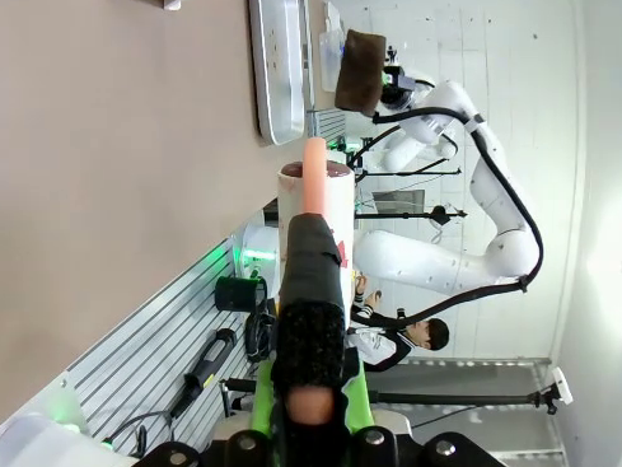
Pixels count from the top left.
<question>How far does the point at <298, 134> lie from the point of view of this shot? Answer in a sentence.</question>
<answer>Measured from the camera, the point at <298, 134> is 1.10 m away.</answer>
<question>In this picture, how far from the camera is the point at <403, 40>? Answer in a sentence.</question>
<answer>In camera coordinates, the point at <403, 40> has a depth of 3.62 m.</answer>
<question>Between the point at <48, 42> and the point at <601, 144>, how much farther out is the latter? Answer in a sentence.</question>
<answer>From the camera, the point at <601, 144> is more distant than the point at <48, 42> by 2.76 m.</answer>
<question>Looking at this photo, what's the depth of the point at <366, 24>? Answer in a sentence.</question>
<answer>In this image, the depth of the point at <366, 24> is roughly 3.64 m.</answer>
<question>What's the distance to the point at <215, 160> from the camera position? Answer in a sentence.</question>
<answer>The point at <215, 160> has a depth from the camera of 0.66 m.</answer>
<question>Give me the depth of the point at <562, 155>. Tell me briefly.</question>
<answer>The point at <562, 155> sits 3.59 m from the camera.</answer>
